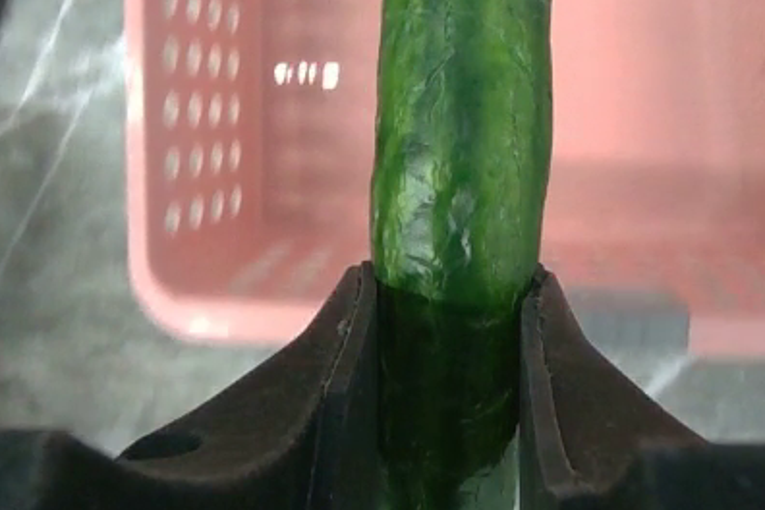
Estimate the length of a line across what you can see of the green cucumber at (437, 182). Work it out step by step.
Actual size ~ 2.7 cm
Endpoints: (374, 180), (545, 188)
Size in pixels = sqrt((545 - 374)**2 + (188 - 180)**2) = 171 px
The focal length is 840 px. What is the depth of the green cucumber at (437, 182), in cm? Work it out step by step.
Depth = focal length * actual size / size in pixels = 840 * 2.7 / 171 = 13.3 cm
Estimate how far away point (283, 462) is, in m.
0.06
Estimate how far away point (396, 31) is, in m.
0.13
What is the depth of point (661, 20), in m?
0.29
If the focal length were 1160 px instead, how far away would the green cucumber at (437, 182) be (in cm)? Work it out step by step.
Depth = focal length * actual size / size in pixels = 1160 * 2.7 / 171 = 18.3 cm
